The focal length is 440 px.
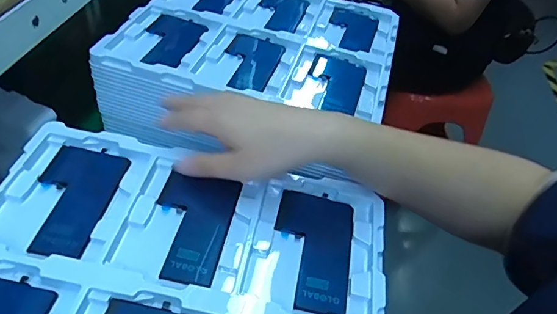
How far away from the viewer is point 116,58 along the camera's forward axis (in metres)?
0.47

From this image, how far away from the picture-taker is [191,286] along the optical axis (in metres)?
0.31

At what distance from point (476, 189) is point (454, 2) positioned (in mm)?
674

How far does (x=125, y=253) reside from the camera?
33.2 centimetres

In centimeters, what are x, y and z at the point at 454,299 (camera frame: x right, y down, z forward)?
(21.7, 17.6, 53.7)

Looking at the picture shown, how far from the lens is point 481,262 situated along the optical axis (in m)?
0.52

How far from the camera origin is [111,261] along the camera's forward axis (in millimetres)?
325

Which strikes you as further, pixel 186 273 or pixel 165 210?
pixel 165 210

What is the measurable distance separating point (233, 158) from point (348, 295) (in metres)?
0.14

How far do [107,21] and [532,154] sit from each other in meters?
1.91

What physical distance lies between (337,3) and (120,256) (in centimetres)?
46.9

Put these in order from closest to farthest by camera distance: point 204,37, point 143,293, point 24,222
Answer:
point 143,293, point 24,222, point 204,37

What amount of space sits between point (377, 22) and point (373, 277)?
1.317 feet

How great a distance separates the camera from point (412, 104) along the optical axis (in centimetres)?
118.3

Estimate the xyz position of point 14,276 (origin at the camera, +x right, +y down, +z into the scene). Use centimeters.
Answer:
(-18.8, 8.5, 30.8)

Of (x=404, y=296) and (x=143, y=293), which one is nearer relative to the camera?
(x=143, y=293)

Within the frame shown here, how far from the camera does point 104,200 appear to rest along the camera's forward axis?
364 mm

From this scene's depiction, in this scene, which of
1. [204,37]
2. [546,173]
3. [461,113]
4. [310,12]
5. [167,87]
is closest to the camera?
[546,173]

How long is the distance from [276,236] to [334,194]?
0.07m

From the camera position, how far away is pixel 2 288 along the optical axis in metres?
0.30

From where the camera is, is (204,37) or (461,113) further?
(461,113)

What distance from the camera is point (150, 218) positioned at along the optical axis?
35.9 cm

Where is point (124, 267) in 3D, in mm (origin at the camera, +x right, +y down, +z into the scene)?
(-113, 81, 319)
